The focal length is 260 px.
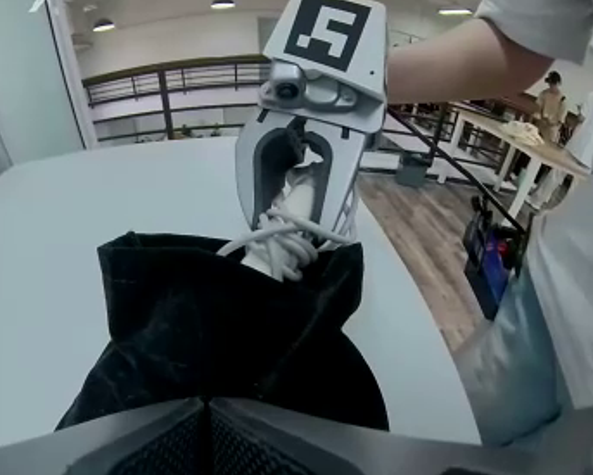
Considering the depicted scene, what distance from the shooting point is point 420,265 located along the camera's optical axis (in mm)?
1693

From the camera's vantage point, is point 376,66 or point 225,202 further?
point 225,202

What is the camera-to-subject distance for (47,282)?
22.0cm

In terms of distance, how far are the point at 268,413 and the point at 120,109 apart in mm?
2961

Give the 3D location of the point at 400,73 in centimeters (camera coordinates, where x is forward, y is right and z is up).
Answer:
(26.6, 11.8, 17.1)

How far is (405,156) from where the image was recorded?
2.640m

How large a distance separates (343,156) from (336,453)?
196 mm

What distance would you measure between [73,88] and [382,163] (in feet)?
9.642

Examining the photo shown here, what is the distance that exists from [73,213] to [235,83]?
2815 mm

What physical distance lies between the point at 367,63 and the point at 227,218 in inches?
10.59

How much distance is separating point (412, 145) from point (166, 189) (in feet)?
10.465

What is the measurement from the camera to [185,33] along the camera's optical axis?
12.234ft

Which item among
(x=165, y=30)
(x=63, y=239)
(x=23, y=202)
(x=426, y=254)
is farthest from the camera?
(x=165, y=30)

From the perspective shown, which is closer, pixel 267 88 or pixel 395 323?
pixel 267 88

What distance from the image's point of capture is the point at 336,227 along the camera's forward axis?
212mm

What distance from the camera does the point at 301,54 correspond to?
0.185 metres

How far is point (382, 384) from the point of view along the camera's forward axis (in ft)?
0.702

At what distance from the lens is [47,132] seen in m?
1.165

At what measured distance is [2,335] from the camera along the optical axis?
0.148m

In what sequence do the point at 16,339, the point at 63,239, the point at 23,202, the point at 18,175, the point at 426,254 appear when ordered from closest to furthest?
the point at 16,339 < the point at 63,239 < the point at 23,202 < the point at 18,175 < the point at 426,254

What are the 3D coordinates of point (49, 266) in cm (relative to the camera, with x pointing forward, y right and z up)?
(24.0, -32.2, -3.2)

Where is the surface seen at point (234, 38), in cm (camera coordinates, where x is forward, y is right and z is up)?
(423.2, -87.4, 372.0)

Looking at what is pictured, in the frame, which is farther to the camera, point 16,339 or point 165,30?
point 165,30
